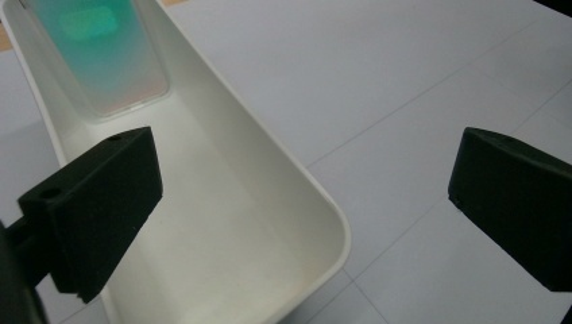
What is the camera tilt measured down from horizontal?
56 degrees

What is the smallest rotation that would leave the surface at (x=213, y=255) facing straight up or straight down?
1 degree

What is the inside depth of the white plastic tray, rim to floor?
9.3 centimeters

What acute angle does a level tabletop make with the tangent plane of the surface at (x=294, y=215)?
89 degrees

